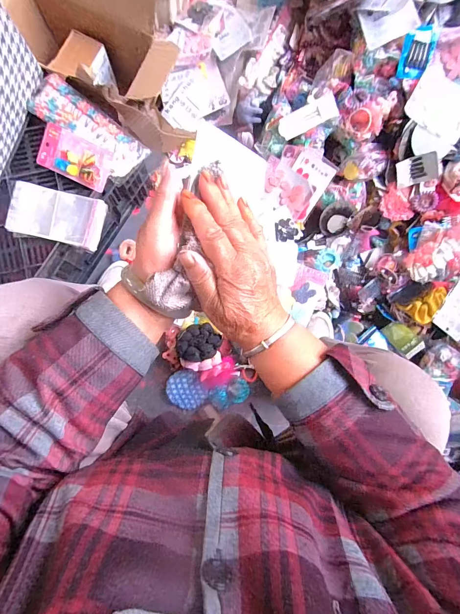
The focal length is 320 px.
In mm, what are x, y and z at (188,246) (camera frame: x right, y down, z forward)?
(-35, -51, 267)

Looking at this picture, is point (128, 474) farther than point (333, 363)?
No

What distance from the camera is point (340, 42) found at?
2.470ft

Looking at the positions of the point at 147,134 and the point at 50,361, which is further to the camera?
the point at 147,134

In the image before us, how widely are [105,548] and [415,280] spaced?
0.80m

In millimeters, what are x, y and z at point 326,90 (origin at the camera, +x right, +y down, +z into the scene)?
(220, -492, 728)

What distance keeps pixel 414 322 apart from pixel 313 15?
734 mm

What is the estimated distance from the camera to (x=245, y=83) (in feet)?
2.56

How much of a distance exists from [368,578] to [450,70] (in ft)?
3.07

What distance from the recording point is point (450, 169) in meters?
0.73

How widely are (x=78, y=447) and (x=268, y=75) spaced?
88.6 cm

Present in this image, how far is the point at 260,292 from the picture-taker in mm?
280

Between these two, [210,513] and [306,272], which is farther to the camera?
[306,272]

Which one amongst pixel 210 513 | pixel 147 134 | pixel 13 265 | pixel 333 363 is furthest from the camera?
pixel 147 134

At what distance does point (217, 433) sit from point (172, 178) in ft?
0.91

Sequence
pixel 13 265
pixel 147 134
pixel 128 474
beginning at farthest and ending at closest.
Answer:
1. pixel 147 134
2. pixel 13 265
3. pixel 128 474

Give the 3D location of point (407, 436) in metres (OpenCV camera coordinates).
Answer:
(0.154, 0.112, 0.277)

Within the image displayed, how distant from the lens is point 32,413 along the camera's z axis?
255mm

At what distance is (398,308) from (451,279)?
150 mm

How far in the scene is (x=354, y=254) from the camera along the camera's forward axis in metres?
0.84

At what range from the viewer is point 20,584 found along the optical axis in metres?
0.17

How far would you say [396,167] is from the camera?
74.5 cm

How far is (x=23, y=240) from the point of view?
1.977 ft
